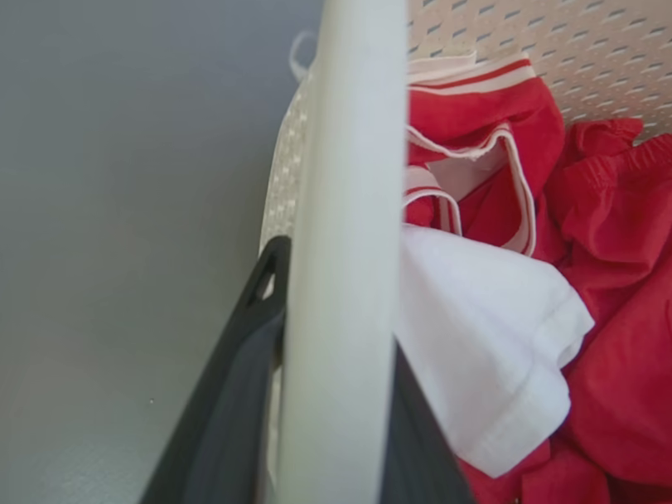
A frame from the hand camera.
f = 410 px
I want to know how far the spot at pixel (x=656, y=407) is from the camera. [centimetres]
15.9cm, roughly.
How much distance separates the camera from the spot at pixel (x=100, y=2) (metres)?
Estimated at 0.172m.
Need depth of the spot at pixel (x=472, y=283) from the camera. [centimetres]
It's roughly 14.0cm from the lens.
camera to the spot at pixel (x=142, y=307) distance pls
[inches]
Close to 7.2in.
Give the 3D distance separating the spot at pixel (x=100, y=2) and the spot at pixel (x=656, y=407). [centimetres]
Around 29.0cm, point to point.
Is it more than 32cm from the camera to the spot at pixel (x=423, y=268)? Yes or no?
No.
